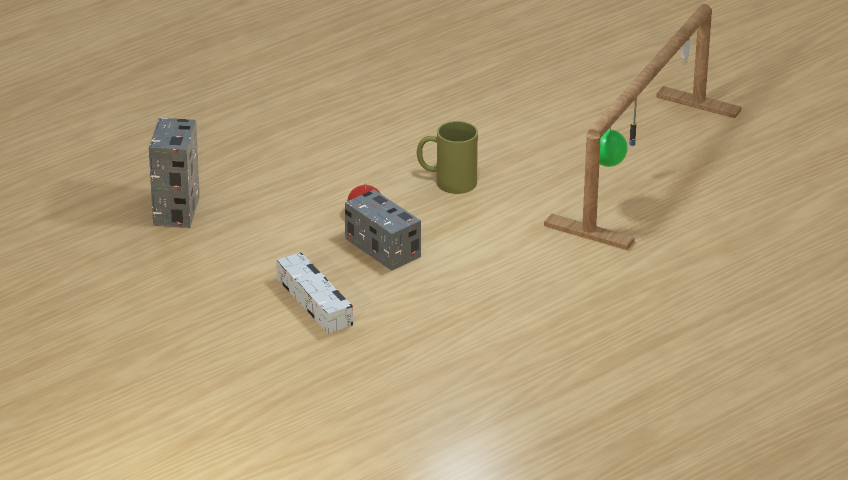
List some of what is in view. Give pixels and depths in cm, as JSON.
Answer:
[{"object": "box", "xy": [314, 292], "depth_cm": 467.9}]

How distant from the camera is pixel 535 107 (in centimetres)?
525.3

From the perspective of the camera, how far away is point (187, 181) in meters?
4.855

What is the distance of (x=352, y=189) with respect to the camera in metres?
4.927

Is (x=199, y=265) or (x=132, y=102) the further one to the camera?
(x=132, y=102)

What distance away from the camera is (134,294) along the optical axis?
4742mm

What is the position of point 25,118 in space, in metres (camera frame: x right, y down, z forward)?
(-0.741, -0.226, 5.208)

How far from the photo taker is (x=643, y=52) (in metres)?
5.424

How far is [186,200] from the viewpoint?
4.878 meters

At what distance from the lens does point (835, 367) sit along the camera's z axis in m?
4.585

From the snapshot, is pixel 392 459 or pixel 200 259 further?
pixel 200 259

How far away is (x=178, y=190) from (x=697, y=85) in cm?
102.4

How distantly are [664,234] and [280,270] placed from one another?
2.242 ft

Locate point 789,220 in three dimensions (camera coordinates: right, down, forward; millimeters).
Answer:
(645, -34, 4943)

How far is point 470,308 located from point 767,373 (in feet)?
1.685

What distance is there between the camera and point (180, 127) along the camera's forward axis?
487.8cm

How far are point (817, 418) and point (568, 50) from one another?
1.209 metres

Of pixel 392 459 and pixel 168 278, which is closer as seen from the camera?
pixel 392 459
